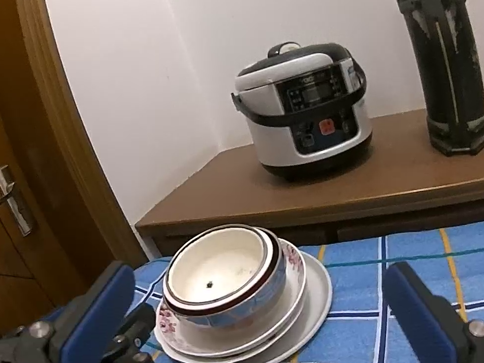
Judging by the image, how wide do you think the rice cooker is? A rough figure will do.
8 in.
what's the real distance the rice cooker near (300, 99) to the bowl near (226, 276)
A rough figure will do.
10 in.
which one closer to camera, the bowl near (226, 276) or the rice cooker?
The bowl.
